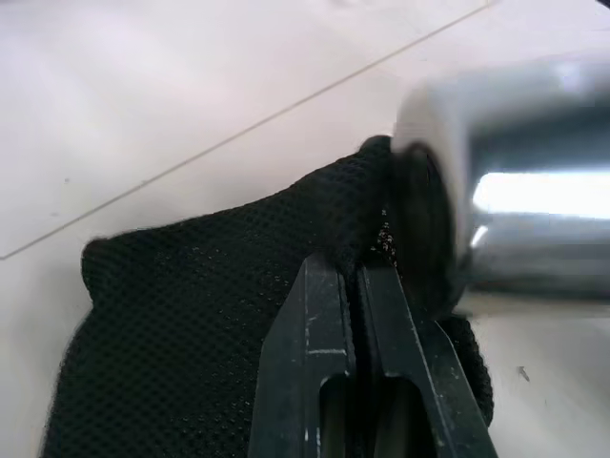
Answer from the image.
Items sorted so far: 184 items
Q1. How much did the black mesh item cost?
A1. Can't tell from the photo

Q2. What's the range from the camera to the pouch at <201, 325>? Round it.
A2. 11 centimeters

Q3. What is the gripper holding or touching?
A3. Black mesh fabric

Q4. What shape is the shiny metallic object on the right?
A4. Rounded, like a cylinder

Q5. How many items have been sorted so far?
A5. 184 items have been sorted so far.

